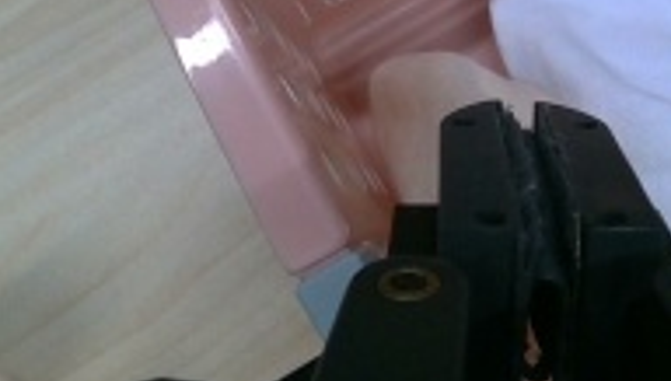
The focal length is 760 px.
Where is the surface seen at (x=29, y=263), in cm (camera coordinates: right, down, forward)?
(-7.7, 1.8, 21.0)

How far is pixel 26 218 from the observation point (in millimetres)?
211

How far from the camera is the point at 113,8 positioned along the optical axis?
211 millimetres

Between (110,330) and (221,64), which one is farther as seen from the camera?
(110,330)

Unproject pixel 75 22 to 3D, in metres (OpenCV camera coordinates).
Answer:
(-0.068, -0.045, 0.212)

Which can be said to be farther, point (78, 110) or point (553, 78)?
point (78, 110)

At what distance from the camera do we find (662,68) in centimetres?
16.5

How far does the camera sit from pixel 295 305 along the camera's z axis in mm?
199

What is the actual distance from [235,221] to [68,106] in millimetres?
54

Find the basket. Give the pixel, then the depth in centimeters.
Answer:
(218, 40), 11.8 centimeters

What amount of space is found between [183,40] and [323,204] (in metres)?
0.033

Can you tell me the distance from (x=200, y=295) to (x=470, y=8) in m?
0.100

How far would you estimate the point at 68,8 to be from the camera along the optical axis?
0.699ft

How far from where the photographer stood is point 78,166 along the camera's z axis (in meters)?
0.210

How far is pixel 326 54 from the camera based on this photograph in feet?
0.639

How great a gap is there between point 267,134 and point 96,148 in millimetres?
107

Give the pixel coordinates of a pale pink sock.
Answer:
(414,96)

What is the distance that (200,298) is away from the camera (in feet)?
0.664

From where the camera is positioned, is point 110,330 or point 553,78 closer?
point 553,78
